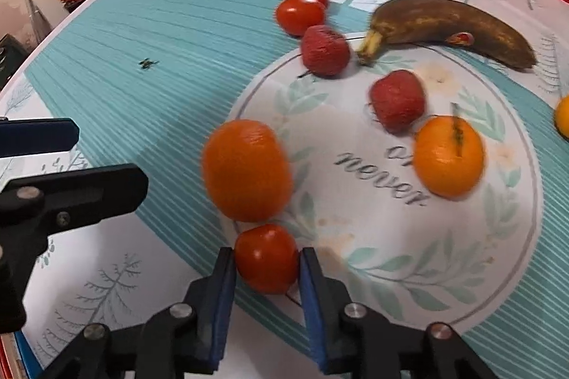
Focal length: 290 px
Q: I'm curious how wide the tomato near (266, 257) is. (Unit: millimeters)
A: Roughly 25 mm
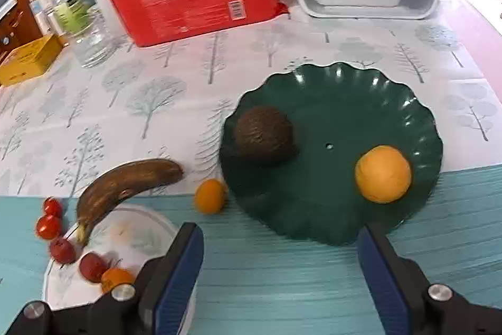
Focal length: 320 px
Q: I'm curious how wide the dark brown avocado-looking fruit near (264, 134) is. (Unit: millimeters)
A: Roughly 60 mm
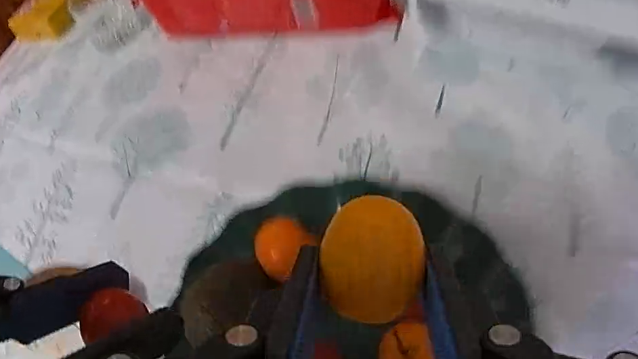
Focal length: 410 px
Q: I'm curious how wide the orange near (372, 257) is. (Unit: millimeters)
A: Roughly 29 mm
